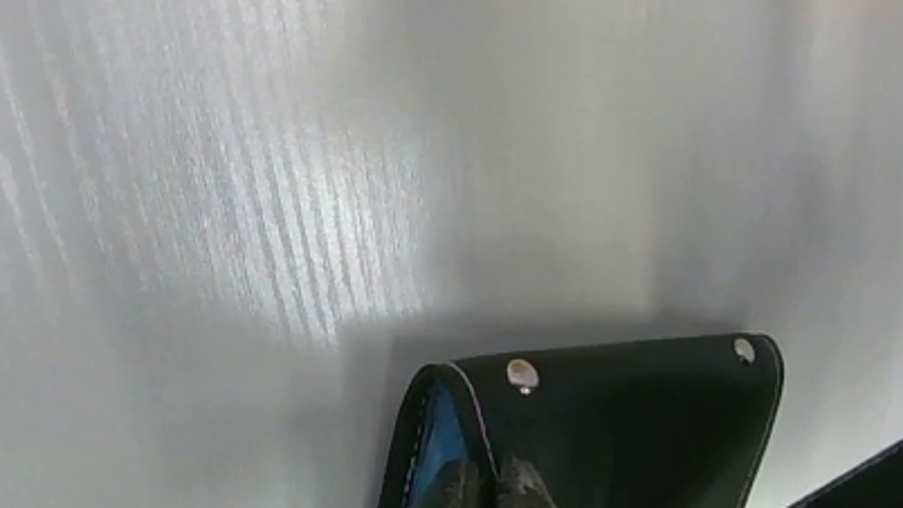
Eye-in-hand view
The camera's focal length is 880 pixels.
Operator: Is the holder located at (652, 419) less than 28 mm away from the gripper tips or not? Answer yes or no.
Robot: No
